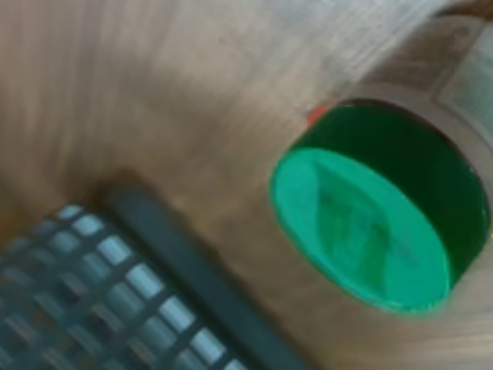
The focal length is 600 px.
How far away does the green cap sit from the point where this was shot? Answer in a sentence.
It's 16.1 centimetres away.

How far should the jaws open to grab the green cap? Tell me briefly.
Around 5.8 centimetres, I'd say.

